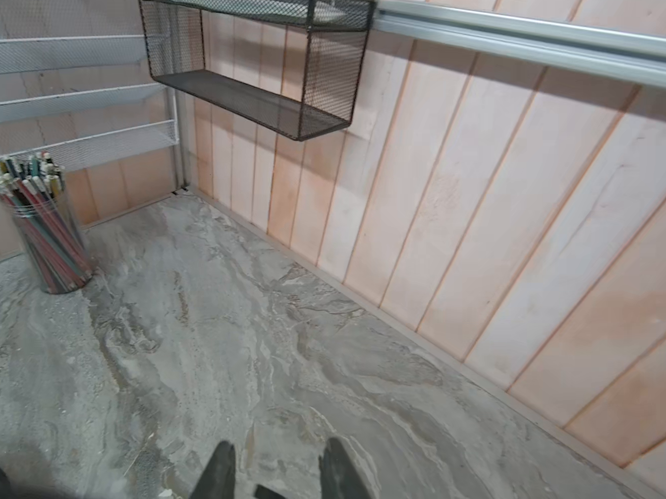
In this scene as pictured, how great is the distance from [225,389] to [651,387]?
0.486 meters

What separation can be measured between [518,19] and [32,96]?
26.65 inches

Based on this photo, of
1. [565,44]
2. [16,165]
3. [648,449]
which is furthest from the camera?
[648,449]

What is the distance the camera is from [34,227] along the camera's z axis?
408 mm

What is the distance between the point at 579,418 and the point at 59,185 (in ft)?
2.458

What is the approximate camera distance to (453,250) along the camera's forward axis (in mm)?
508

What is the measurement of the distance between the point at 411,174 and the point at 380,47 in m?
0.160

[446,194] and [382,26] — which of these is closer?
[382,26]

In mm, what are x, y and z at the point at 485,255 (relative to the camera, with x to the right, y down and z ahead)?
(195, 9, 486)

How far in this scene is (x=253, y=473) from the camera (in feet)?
1.146

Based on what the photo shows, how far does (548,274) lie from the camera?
0.453m

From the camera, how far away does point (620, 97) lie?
370 millimetres

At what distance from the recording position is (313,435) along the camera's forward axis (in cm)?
39.5

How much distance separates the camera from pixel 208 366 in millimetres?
432

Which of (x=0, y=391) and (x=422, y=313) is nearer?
(x=0, y=391)

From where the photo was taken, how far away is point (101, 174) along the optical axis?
65.5cm

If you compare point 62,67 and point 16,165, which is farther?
point 62,67

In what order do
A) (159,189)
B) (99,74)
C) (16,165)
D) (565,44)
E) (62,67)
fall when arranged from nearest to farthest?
1. (565,44)
2. (16,165)
3. (62,67)
4. (99,74)
5. (159,189)

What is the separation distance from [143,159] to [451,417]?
2.468ft

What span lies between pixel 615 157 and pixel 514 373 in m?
0.281

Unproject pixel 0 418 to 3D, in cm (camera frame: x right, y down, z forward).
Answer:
(-38.0, 18.3, 32.4)

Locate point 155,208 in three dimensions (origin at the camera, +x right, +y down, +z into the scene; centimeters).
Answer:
(-38.8, -8.4, 68.8)

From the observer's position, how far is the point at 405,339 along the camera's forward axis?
0.539 metres
